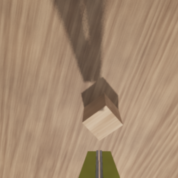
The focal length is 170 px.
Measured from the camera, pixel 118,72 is 17.3 cm away.
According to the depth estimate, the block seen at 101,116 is 15.7 cm from the camera.
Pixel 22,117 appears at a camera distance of 19.5 cm.
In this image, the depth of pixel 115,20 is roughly 15.6 cm.
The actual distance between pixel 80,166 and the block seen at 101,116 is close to 9.9 cm.
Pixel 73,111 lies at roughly 19.1 cm from the camera.
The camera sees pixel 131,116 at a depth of 19.1 cm.
